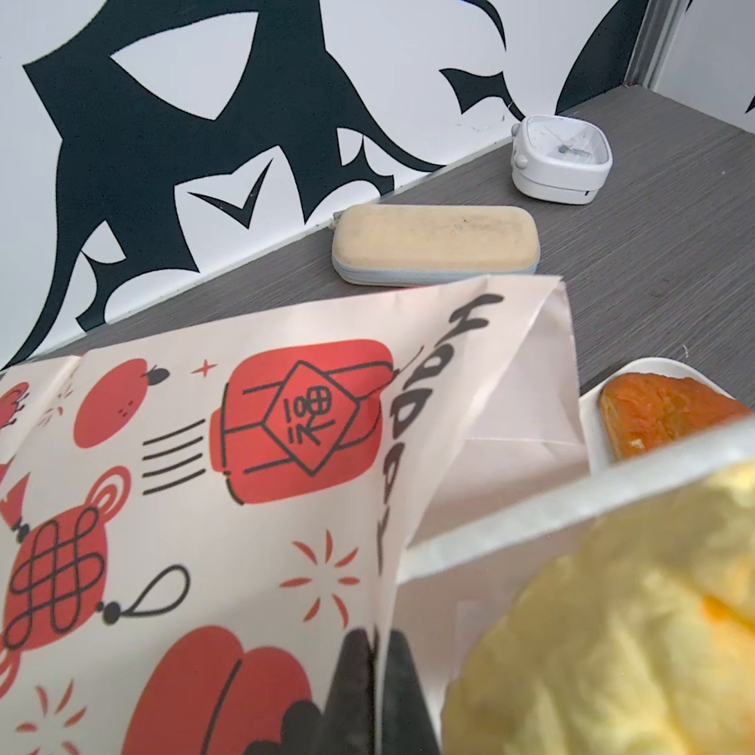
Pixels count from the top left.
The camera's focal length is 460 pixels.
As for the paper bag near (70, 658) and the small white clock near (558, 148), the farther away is the small white clock.
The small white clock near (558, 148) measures 9.7 centimeters across.
